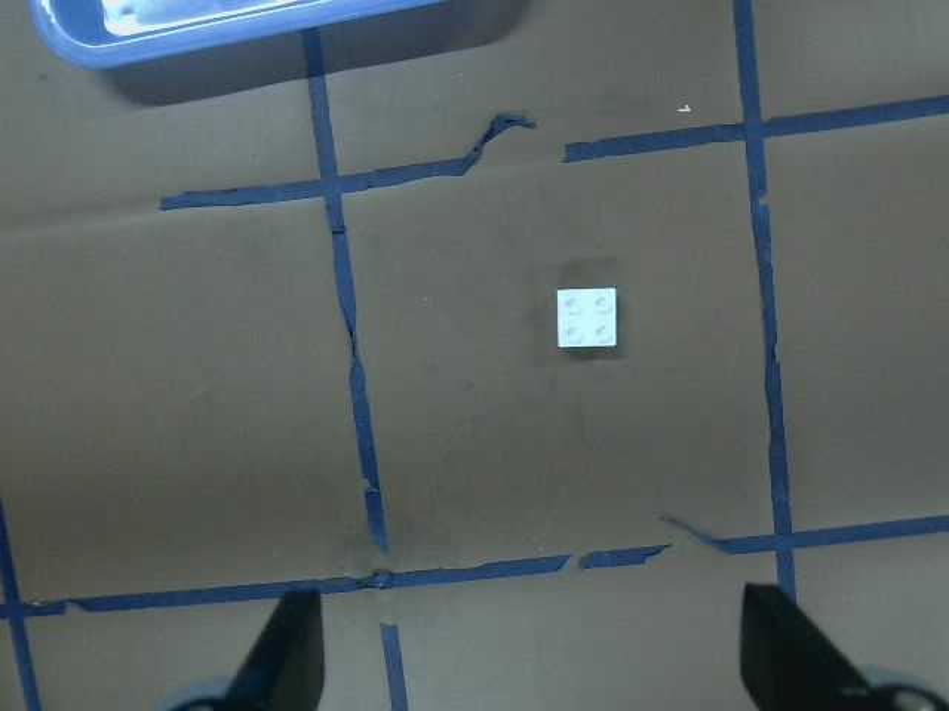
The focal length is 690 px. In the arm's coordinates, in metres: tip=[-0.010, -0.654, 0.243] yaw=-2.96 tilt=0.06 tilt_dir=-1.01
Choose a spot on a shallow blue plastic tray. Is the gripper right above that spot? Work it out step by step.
Shallow blue plastic tray: pixel (97, 33)
Going straight down, the gripper lands at: (509, 431)
Offset right in the picture ≈ -0.226 m
Offset up in the picture ≈ 0.230 m
Picture right, in the arm's axes = (cos(yaw), sin(yaw)) = (cos(-2.96), sin(-2.96)) = (-0.984, -0.181)
Picture up, in the arm's axes = (-sin(yaw), cos(yaw)) = (0.181, -0.984)
Move = offset right × picture right + offset up × picture up = -0.226 × (-0.984, -0.181) + 0.230 × (0.181, -0.984) = (0.264, -0.185) m
New position = tip + move = (-0.010, -0.654) + (0.264, -0.185) = (0.254, -0.839) m
Distance to move = √(0.264² + (-0.185)²) = 0.322 m
Lined up (within 0.02 m)? 0.322 ≥ 0.02, so no
